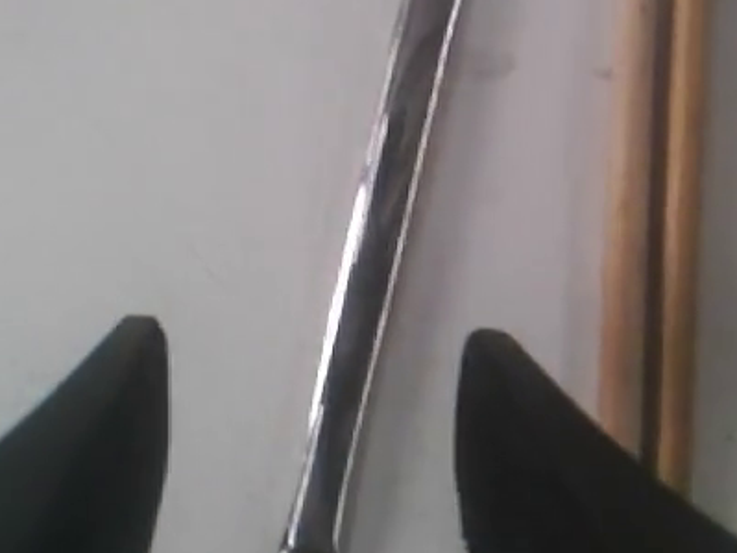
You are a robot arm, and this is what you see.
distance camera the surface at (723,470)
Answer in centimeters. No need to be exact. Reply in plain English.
Along the camera's viewing axis, the surface at (723,470) is 17 cm out.
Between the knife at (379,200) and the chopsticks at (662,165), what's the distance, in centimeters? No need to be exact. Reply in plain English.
The knife at (379,200) and the chopsticks at (662,165) are 5 cm apart.
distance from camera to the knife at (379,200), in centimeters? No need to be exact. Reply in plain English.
The knife at (379,200) sits 17 cm from the camera.
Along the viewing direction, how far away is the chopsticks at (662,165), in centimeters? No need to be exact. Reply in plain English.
The chopsticks at (662,165) is at a depth of 17 cm.
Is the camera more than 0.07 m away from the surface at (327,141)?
Yes
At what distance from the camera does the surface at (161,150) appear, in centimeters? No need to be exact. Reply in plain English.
The range from the camera to the surface at (161,150) is 17 cm.
